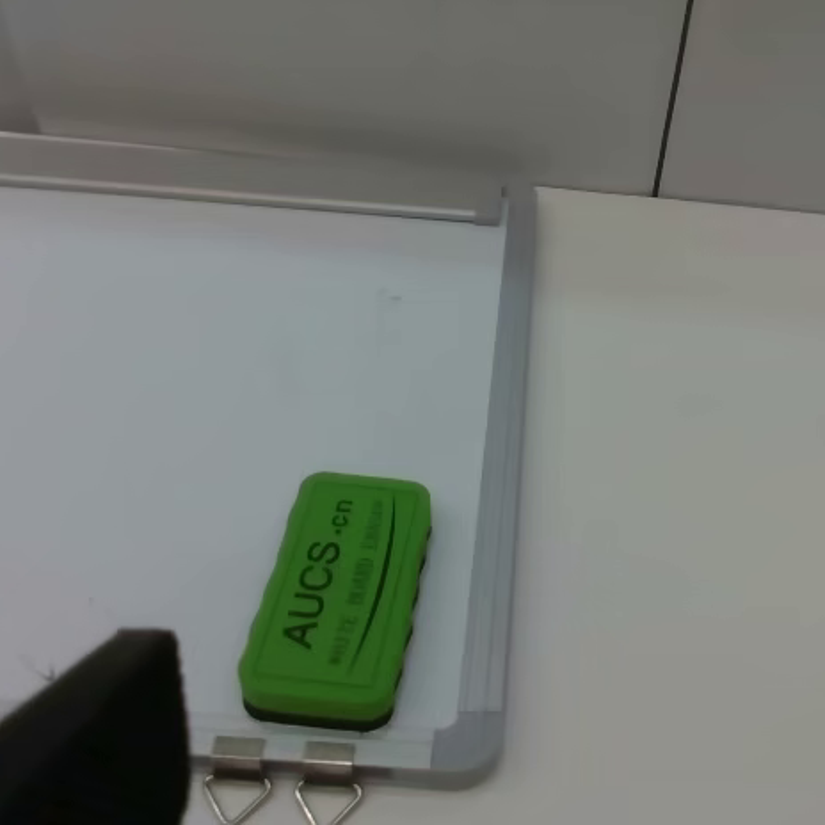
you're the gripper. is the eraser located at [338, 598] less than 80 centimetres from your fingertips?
yes
